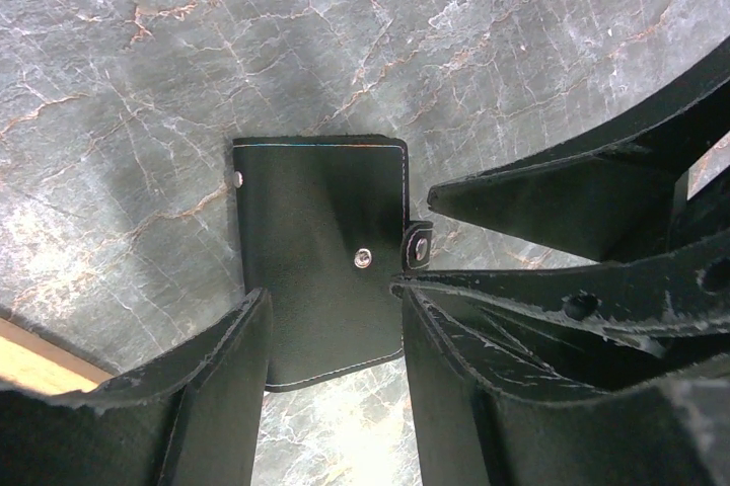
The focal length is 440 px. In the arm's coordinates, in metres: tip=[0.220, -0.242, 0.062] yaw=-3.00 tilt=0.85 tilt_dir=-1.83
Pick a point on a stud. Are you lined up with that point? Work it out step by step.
Stud: at (364, 258)
Where the gripper would land if lowered straight down: (297, 277)
Gap right in the picture ≈ 0.031 m
Gap up in the picture ≈ 0.007 m
Picture right, in the arm's axes = (cos(yaw), sin(yaw)) = (cos(-3.00), sin(-3.00)) = (-0.990, -0.141)
Picture up, in the arm's axes = (-sin(yaw), cos(yaw)) = (0.141, -0.990)
Move = gap right · picture right + gap up · picture up = 0.031 · (-0.990, -0.141) + 0.007 · (0.141, -0.990) = (-0.030, -0.011) m
Target = tip + move = (0.220, -0.242) + (-0.030, -0.011) = (0.190, -0.253) m
Distance to move = √((-0.030)² + (-0.011)²) = 0.032 m
Lined up (within 0.02 m)? 0.032 ≥ 0.02, so no
